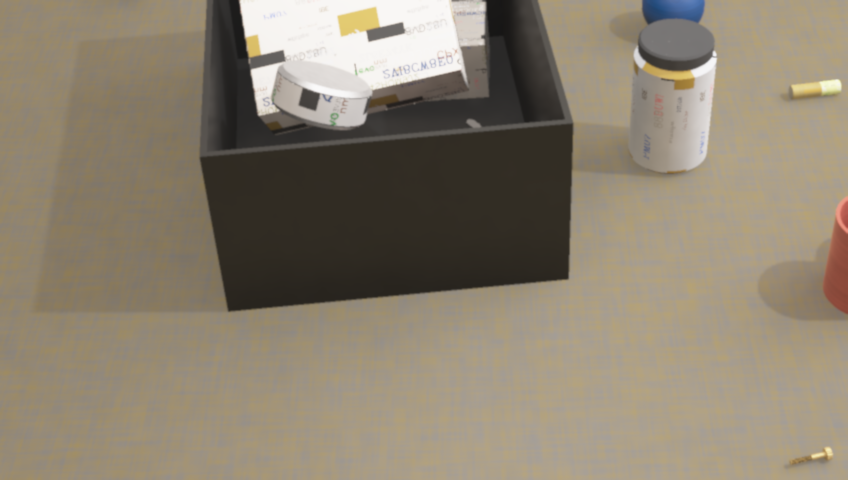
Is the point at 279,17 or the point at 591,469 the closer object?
the point at 591,469

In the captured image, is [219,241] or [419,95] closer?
[219,241]

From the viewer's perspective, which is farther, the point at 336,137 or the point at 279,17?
the point at 336,137

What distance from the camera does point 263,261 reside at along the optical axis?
1.211 m

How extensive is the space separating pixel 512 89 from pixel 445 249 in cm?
31.1

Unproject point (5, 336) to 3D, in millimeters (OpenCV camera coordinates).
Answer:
(-362, 83, 1234)

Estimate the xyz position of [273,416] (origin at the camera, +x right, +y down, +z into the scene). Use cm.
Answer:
(-12.1, 14.2, 114.9)

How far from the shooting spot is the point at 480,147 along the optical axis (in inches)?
45.41

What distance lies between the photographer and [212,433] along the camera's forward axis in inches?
44.83

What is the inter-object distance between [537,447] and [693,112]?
37.8 cm

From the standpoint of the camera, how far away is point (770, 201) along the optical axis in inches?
52.18

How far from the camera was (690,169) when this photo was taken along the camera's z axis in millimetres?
1367

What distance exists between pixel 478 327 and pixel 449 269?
5.8 cm

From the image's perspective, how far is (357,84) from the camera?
124.6 centimetres

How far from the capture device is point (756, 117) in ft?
4.676

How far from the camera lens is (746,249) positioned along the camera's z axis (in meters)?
1.276

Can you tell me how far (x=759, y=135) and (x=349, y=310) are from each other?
0.457 meters

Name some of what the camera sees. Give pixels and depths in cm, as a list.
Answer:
- can [321, 95]: 120.7 cm
- jar [671, 95]: 129.7 cm
